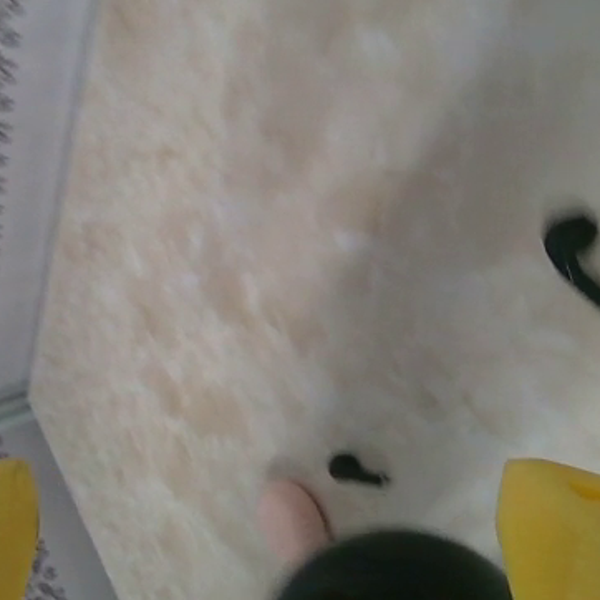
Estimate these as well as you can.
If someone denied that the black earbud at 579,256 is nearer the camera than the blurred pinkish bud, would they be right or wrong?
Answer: wrong
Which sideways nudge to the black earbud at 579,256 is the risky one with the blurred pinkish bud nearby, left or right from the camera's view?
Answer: left
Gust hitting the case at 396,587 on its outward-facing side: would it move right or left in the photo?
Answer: left
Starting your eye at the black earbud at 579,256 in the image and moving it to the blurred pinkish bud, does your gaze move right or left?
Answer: left
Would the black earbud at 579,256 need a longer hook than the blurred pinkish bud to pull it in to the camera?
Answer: no
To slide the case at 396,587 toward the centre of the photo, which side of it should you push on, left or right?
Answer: right
